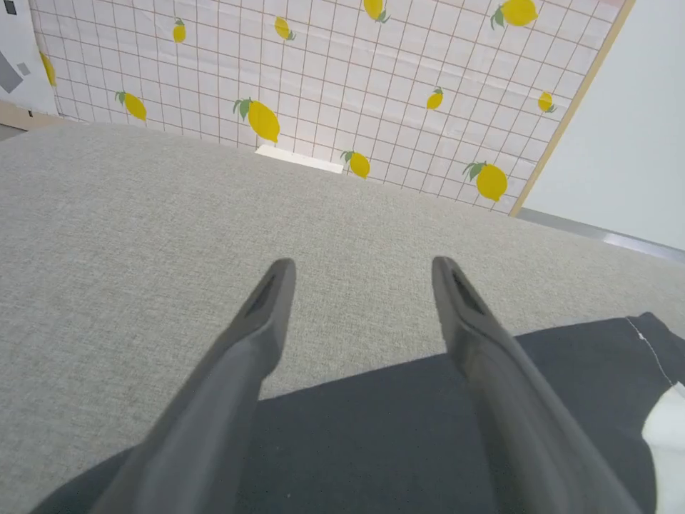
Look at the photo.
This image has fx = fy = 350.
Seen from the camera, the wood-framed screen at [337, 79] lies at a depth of 76.5 cm.
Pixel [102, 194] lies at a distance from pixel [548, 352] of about 33.7 cm.
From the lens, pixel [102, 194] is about 26.4 cm away.
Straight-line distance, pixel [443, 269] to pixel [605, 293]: 27.7 cm.
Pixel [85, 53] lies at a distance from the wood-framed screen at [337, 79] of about 61.3 cm.
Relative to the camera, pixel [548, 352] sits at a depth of 22.0 cm.
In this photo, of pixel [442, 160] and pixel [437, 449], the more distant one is pixel [442, 160].
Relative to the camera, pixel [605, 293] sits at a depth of 29.1 cm.
